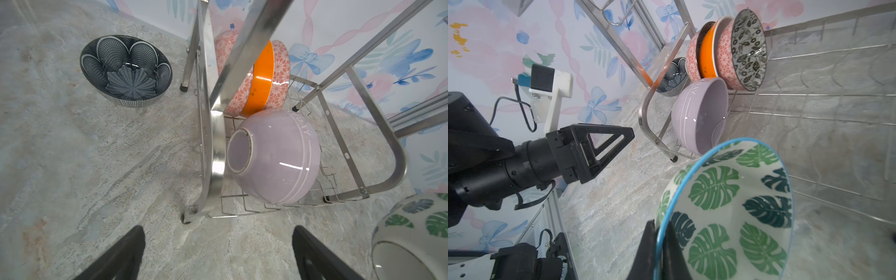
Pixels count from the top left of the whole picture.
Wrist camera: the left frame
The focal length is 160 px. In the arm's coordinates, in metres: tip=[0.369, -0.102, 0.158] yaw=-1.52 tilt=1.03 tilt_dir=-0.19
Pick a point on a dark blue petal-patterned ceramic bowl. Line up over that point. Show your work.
Dark blue petal-patterned ceramic bowl: pixel (126, 70)
Going straight down, the gripper lands at: (179, 237)
Error right in the image ≈ -0.120 m
Error up in the image ≈ 0.229 m
Image right, in the arm's axes = (cos(yaw), sin(yaw)) = (cos(-1.52), sin(-1.52)) = (0.051, -0.999)
Image up, in the arm's axes = (-sin(yaw), cos(yaw)) = (0.999, 0.051)
Move = error right · image right + error up · image up = -0.120 · (0.051, -0.999) + 0.229 · (0.999, 0.051) = (0.223, 0.132) m
Goal = tip + move = (0.369, -0.102) + (0.223, 0.132) = (0.592, 0.030) m
Length of the move = √(0.223² + 0.132²) = 0.259 m
Lined up before the move (within 0.02 m)? 0.259 ≥ 0.02, so no
